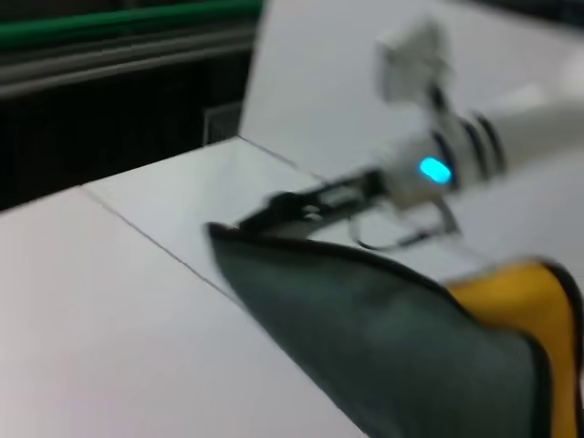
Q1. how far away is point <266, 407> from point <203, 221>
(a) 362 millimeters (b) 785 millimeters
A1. a

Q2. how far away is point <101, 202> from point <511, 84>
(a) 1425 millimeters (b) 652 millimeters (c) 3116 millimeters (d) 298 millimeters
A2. b

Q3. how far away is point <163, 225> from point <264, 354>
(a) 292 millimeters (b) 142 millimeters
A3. a

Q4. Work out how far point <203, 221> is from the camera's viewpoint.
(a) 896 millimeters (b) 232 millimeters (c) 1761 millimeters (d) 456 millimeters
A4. a

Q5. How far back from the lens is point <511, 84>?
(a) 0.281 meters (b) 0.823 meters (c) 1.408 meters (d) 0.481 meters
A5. b

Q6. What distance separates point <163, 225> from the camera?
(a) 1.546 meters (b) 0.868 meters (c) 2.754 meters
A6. b

